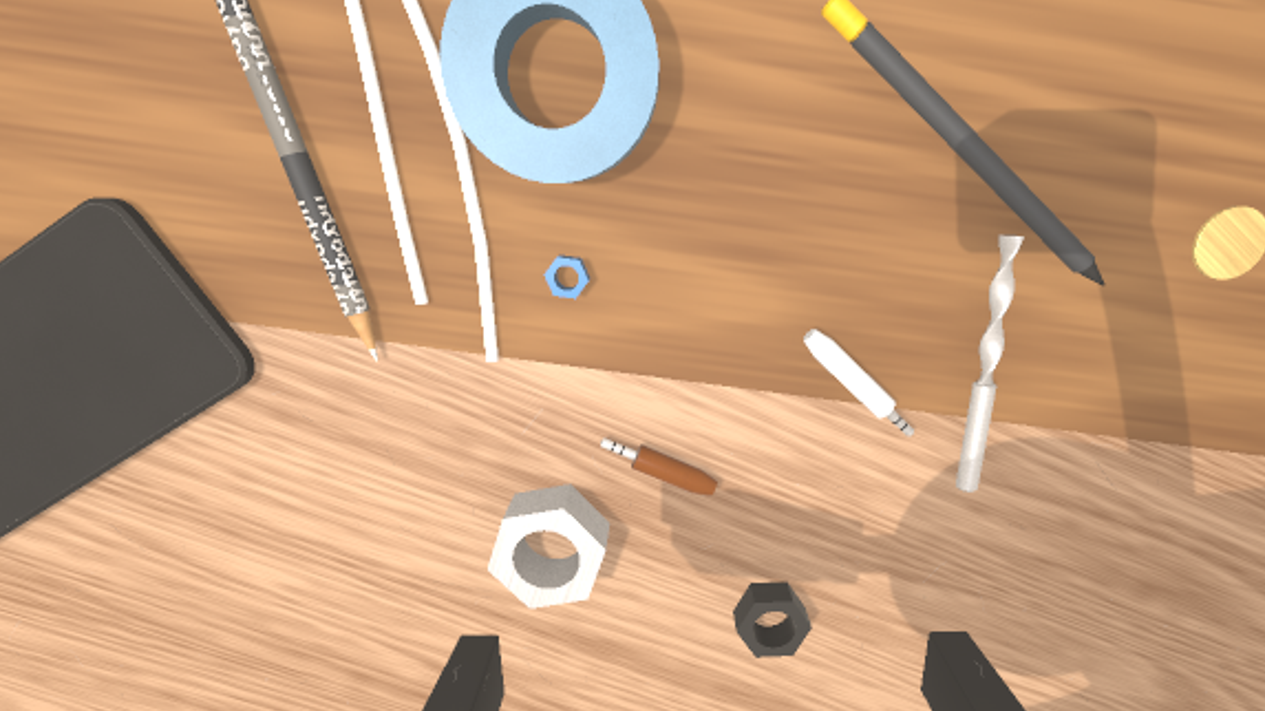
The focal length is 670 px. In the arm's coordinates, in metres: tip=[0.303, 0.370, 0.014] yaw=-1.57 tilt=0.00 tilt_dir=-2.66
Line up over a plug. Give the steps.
Plug: at (665, 469)
Where the gripper would land: (692, 471)
Error right in the image ~ -0.010 m
Error up in the image ~ 0.001 m
Image right, in the arm's axes = (cos(yaw), sin(yaw)) = (cos(-1.57), sin(-1.57)) = (0.001, -1.000)
Image up, in the arm's axes = (-sin(yaw), cos(yaw)) = (1.000, 0.001)
Move = error right * image right + error up * image up = -0.010 * (0.001, -1.000) + 0.001 * (1.000, 0.001) = (0.001, 0.010) m
Target = tip + move = (0.303, 0.370) + (0.001, 0.010) = (0.304, 0.380) m
Length of the move = sqrt(0.001**2 + 0.010**2) = 0.010 m
Lined up before moving (within 0.02 m)? 0.010 < 0.02, so yes
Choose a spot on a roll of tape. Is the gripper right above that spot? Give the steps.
Roll of tape: at (493, 34)
Where the gripper would land: (692, 471)
Error right in the image ~ -0.057 m
Error up in the image ~ 0.140 m
Image right, in the arm's axes = (cos(yaw), sin(yaw)) = (cos(-1.57), sin(-1.57)) = (0.001, -1.000)
Image up, in the arm's axes = (-sin(yaw), cos(yaw)) = (1.000, 0.001)
Move = error right * image right + error up * image up = -0.057 * (0.001, -1.000) + 0.140 * (1.000, 0.001) = (0.140, 0.057) m
Target = tip + move = (0.303, 0.370) + (0.140, 0.057) = (0.443, 0.427) m
Length of the move = sqrt(0.140**2 + 0.057**2) = 0.151 m
Lined up (within 0.02 m)? 0.151 >= 0.02, so no
